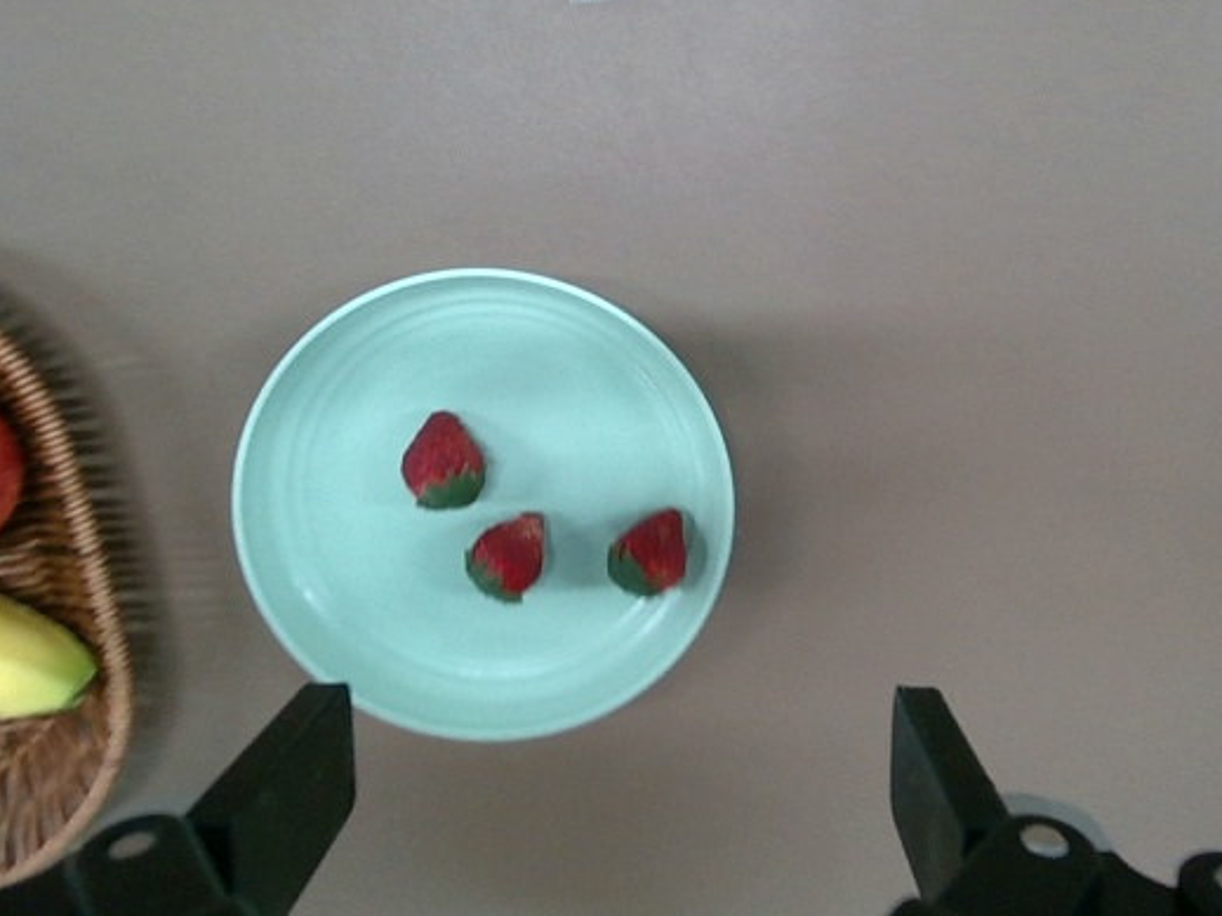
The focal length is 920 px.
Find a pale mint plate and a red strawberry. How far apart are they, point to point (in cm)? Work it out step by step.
Pale mint plate: at (594, 427), depth ≈ 38.1 cm
Red strawberry: at (443, 458), depth ≈ 35.4 cm
Difference across the image ≈ 5.7 cm
Depth difference = 38.1 - 35.4 = 2.7 cm
Distance = √(difference across the image² + depth difference²) = √(5.7² + 2.7²) = 6.3 cm
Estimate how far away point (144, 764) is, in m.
0.402
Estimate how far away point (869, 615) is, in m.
0.409
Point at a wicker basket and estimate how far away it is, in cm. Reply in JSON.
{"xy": [12, 787], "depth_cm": 38.2}
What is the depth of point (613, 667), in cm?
38.8
